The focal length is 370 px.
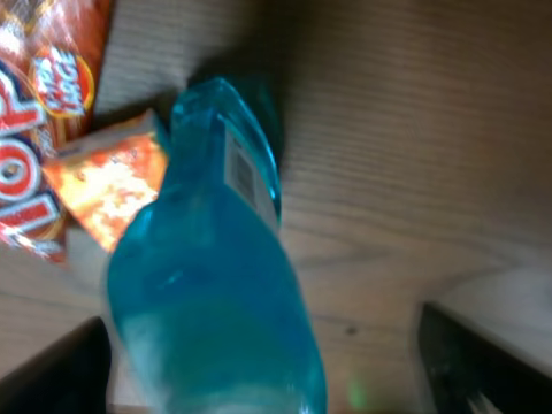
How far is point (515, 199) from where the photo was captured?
219 mm

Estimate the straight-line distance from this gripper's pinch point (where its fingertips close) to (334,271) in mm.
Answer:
147

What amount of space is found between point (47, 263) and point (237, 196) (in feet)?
0.582

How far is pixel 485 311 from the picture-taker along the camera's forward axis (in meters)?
0.266

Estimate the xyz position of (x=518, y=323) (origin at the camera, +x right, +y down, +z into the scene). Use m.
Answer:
(0.172, 0.083, 0.275)

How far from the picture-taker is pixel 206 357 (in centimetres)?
6.8

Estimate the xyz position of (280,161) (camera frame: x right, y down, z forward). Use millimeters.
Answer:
(2, -23, 193)

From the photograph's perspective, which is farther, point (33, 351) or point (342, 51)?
point (33, 351)

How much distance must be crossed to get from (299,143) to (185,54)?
0.068m

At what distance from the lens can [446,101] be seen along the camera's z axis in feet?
0.609

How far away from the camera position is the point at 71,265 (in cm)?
21.5

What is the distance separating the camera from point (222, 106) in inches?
5.91

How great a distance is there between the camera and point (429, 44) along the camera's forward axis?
0.560 feet

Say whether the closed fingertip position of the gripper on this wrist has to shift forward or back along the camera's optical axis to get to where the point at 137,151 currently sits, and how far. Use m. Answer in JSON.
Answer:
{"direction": "forward", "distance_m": 0.058}

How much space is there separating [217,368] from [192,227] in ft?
0.093

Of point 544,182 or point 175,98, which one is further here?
point 544,182

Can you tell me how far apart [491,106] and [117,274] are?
190 millimetres

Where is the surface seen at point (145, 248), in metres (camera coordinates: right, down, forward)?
(-0.027, 0.009, 0.076)

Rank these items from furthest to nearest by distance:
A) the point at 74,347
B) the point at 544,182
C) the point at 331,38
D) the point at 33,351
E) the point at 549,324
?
the point at 549,324, the point at 33,351, the point at 544,182, the point at 331,38, the point at 74,347

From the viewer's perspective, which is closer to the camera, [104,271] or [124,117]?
[124,117]

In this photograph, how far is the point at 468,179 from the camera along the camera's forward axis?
0.210m

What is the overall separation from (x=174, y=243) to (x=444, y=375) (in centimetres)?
6.2

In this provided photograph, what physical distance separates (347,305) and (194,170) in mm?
185

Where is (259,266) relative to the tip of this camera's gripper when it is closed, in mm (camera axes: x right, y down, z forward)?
(2, -21, -13)

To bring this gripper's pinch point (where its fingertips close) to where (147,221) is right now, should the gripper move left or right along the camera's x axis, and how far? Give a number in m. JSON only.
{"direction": "left", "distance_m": 0.022}

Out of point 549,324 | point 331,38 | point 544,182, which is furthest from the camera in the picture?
point 549,324

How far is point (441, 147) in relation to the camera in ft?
0.649
